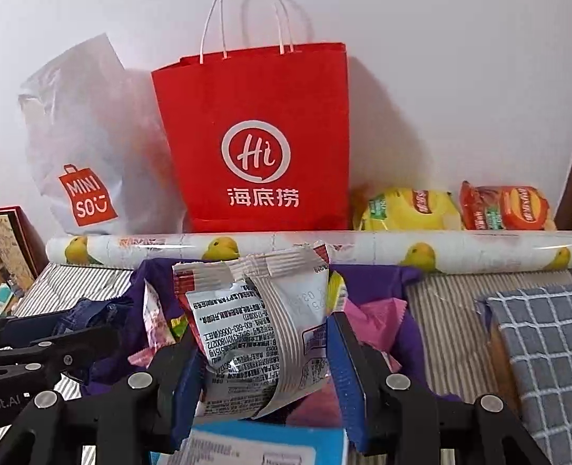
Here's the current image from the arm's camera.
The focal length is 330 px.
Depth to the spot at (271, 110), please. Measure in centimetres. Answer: approximately 35 centimetres
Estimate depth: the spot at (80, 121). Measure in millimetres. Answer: approximately 332 millimetres
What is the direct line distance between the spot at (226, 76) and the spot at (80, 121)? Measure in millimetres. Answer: approximately 195 millimetres
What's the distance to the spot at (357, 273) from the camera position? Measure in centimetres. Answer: approximately 38 centimetres
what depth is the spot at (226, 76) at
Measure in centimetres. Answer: approximately 33 centimetres
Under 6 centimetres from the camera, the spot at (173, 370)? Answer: no
